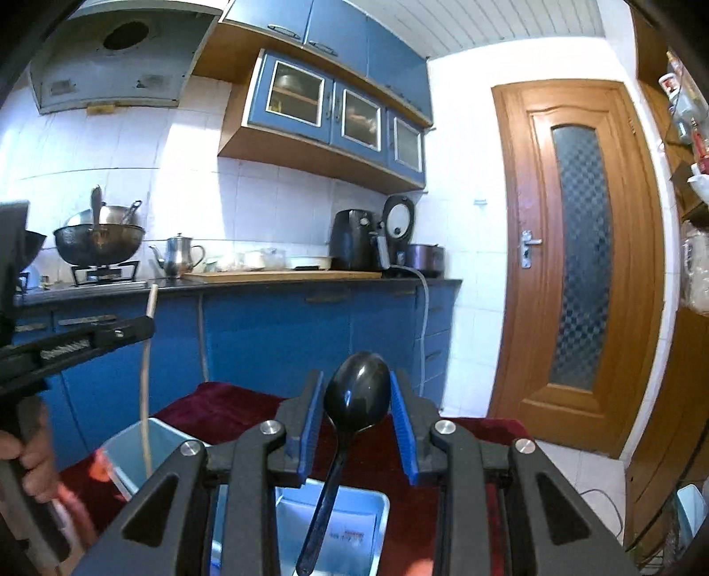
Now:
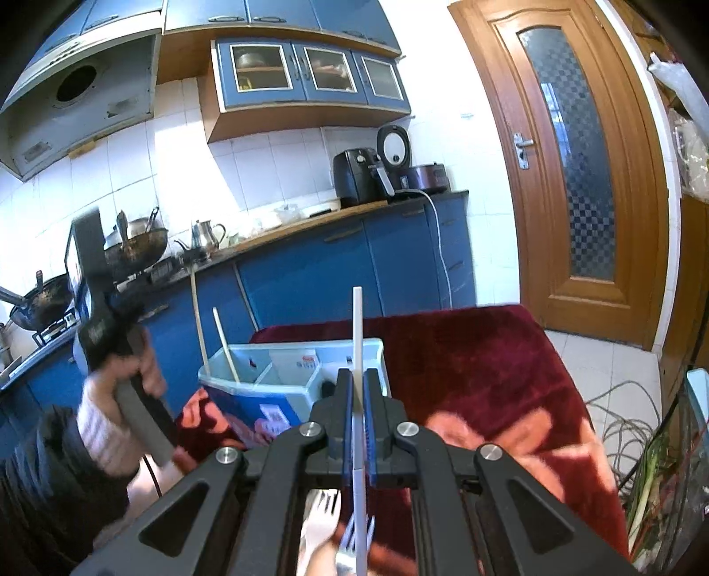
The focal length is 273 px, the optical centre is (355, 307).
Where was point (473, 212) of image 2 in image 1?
[462, 304]
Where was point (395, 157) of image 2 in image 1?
[397, 230]
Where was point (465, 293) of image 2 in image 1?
[436, 384]
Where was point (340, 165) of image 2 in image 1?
[340, 222]
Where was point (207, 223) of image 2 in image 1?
[188, 240]
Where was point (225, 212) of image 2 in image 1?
[210, 235]
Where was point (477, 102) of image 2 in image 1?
[493, 191]
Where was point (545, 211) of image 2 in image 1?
[536, 313]
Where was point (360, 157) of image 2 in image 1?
[364, 220]
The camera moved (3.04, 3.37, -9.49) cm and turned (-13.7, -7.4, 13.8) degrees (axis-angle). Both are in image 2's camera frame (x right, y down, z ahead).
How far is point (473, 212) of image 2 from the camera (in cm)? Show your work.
Same point in image 1: (462, 304)
Lens distortion: too large to triangulate
Estimated depth ≈ 134.6 cm
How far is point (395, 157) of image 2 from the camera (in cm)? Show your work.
Same point in image 1: (397, 230)
Lens distortion: too large to triangulate
Estimated depth ≈ 138.5 cm
